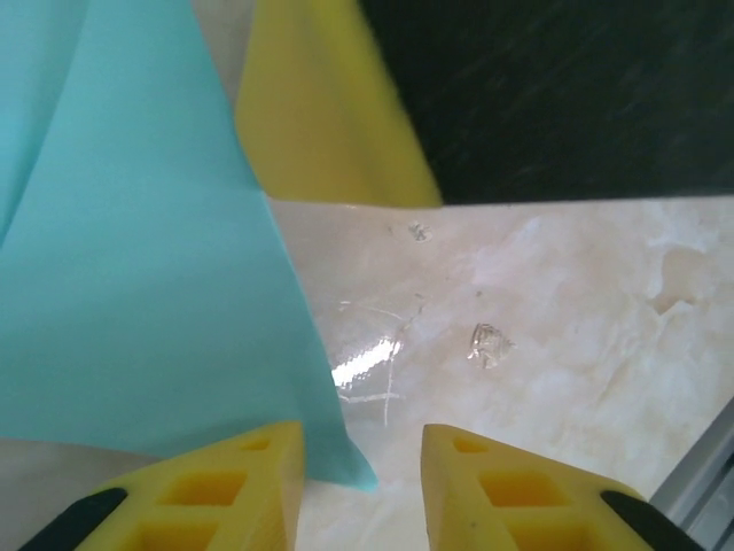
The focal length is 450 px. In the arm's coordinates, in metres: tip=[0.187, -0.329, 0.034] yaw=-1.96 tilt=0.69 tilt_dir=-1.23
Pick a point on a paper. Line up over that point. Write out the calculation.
Paper: pixel (158, 335)
Spot straight below the gripper: (319, 417)
Offset right in the image ≈ -0.037 m
Offset up in the image ≈ 0.024 m
Image right, in the arm's axes = (cos(yaw), sin(yaw)) = (cos(-1.96), sin(-1.96)) = (-0.379, -0.925)
Image up, in the arm's axes = (-sin(yaw), cos(yaw)) = (0.925, -0.379)
Move = offset right · image right + offset up · image up = -0.037 · (-0.379, -0.925) + 0.024 · (0.925, -0.379) = (0.036, 0.025) m
Goal = tip + move = (0.187, -0.329) + (0.036, 0.025) = (0.223, -0.304) m
Length of the move = √(0.036² + 0.025²) = 0.044 m
Lined up already (within 0.02 m)? 0.044 ≥ 0.02, so no
